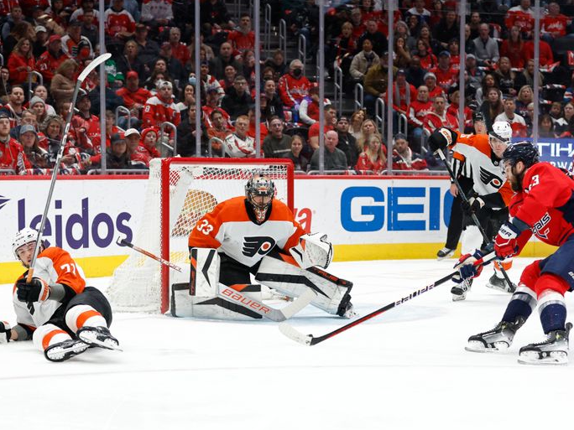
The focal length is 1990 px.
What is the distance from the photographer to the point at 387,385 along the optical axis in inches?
284

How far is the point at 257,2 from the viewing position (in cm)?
1777

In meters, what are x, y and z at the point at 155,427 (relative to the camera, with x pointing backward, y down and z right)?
(-5.92, 0.63, -0.39)

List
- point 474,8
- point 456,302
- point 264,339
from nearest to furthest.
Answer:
point 264,339
point 456,302
point 474,8

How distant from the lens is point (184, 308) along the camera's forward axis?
431 inches

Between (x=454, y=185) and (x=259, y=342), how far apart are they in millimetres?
6677

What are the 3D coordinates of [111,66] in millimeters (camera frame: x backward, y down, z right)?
(-16327, -1220, -1444)

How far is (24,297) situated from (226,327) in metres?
2.25

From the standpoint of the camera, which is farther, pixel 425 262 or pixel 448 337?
pixel 425 262

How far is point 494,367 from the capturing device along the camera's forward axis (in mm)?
7915

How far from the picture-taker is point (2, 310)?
1162cm

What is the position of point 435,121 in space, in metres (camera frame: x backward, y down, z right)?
(-19.41, -0.92, 1.46)

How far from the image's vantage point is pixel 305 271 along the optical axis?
10.8 metres

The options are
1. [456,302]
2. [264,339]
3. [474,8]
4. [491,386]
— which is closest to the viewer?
[491,386]

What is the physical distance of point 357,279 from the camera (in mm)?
15066

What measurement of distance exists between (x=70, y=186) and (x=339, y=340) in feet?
18.0

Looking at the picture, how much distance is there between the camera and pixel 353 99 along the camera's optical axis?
18792mm

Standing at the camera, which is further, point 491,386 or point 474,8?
point 474,8

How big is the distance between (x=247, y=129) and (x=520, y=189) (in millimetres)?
8505

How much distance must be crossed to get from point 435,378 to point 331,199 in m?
10.2

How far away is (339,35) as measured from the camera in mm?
18871

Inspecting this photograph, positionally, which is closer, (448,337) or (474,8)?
(448,337)

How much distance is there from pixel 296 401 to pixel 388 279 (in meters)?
8.57
